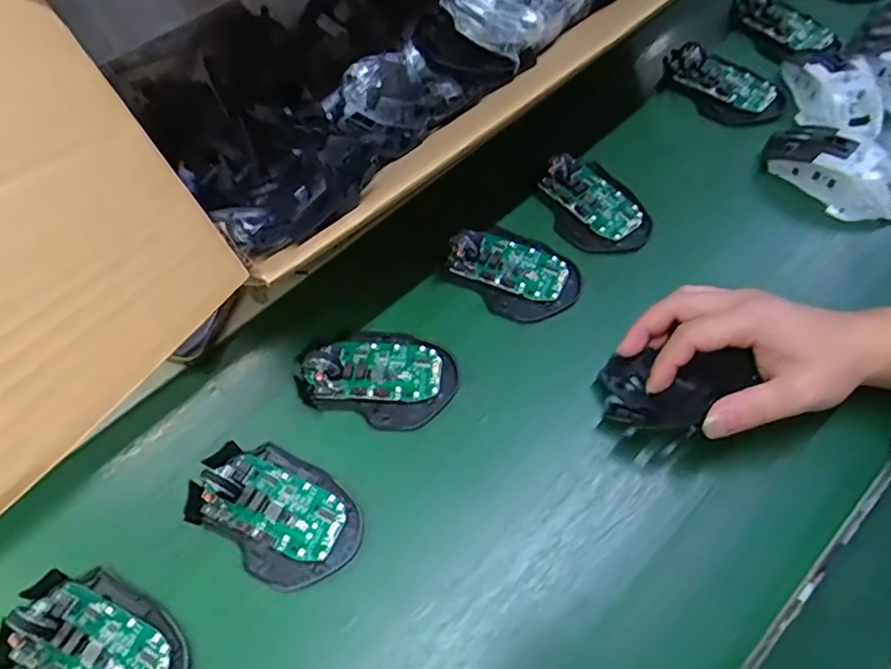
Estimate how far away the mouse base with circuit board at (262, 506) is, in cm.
38.4
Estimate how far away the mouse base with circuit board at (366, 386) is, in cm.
43.3
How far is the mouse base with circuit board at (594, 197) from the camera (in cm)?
49.8
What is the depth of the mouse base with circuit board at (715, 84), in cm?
57.0
